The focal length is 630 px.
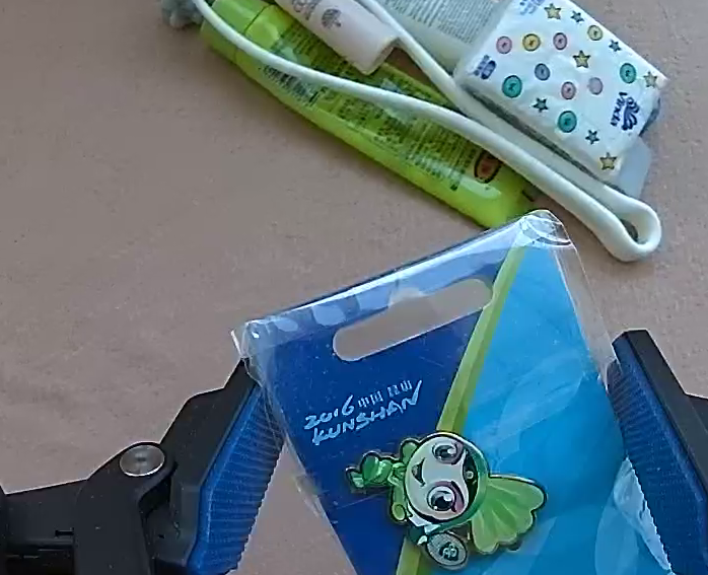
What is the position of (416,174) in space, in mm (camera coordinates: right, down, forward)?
(23, -42, 232)

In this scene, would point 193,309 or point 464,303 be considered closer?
point 464,303

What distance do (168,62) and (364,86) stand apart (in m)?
0.089

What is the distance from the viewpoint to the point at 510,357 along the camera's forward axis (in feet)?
0.335

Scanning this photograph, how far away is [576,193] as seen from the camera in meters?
0.225

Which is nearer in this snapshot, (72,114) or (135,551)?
(135,551)

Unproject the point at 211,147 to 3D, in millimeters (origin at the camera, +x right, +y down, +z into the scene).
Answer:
(-57, -53, 236)

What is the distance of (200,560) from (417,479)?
0.132 ft

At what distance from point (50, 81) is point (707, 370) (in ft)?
0.994

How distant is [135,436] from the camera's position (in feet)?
0.677

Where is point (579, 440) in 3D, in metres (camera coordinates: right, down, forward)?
(0.038, 0.028, 0.101)

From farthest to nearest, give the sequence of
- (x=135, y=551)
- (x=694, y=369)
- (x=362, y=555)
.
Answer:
(x=694, y=369), (x=362, y=555), (x=135, y=551)

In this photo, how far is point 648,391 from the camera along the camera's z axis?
91mm

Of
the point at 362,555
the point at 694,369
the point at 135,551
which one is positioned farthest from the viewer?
the point at 694,369

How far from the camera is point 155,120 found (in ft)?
0.777

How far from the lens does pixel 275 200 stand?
233 millimetres

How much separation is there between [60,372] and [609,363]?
18.5cm

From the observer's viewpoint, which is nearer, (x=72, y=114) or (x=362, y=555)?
(x=362, y=555)

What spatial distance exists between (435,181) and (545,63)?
60 millimetres

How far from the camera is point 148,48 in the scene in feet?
0.803

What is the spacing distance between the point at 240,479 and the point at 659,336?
0.196 meters

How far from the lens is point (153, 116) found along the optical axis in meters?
0.237

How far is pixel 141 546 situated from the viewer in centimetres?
6.9
